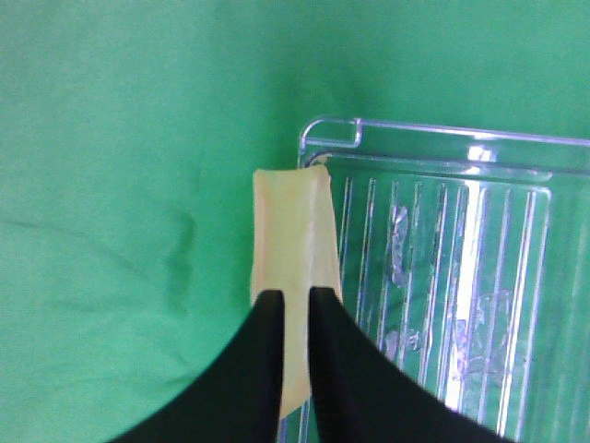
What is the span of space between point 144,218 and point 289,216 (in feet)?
0.283

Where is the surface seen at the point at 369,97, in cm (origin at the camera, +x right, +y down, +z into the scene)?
(3.5, -4.8, 21.0)

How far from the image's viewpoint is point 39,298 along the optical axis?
0.674 ft

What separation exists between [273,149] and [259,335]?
0.415ft

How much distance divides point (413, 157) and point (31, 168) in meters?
0.171

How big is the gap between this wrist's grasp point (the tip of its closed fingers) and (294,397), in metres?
0.054

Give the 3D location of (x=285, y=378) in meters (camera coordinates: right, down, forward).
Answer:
(-0.003, 0.061, 0.158)

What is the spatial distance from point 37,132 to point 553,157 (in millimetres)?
236

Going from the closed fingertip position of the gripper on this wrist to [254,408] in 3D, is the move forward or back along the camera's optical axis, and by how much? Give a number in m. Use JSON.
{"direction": "back", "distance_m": 0.053}

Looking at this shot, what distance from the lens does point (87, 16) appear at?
0.196m

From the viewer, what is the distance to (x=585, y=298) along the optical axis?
0.227 metres

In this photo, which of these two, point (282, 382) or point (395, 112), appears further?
point (395, 112)

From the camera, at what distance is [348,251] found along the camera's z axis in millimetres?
215

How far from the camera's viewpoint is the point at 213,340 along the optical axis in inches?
8.41

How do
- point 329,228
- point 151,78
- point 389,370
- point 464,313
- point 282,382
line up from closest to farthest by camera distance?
point 389,370, point 282,382, point 329,228, point 151,78, point 464,313

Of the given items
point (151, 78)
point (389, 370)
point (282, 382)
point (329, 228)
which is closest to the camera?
point (389, 370)

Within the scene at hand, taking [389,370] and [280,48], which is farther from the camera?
[280,48]

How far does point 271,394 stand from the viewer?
0.080 metres

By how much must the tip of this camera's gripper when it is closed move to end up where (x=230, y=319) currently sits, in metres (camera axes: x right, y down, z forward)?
(-0.029, 0.024, 0.093)

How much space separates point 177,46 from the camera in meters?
0.200

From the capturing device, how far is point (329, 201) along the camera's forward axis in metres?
0.171

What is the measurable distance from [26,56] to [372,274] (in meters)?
0.181

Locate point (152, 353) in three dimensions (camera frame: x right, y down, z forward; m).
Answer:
(-0.065, 0.071, 0.212)

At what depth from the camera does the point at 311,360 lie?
0.114 meters

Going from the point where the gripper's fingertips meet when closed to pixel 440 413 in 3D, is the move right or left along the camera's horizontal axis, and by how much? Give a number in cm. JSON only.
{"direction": "right", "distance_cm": 2.1}

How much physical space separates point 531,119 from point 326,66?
10.0cm

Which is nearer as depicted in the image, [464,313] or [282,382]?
[282,382]
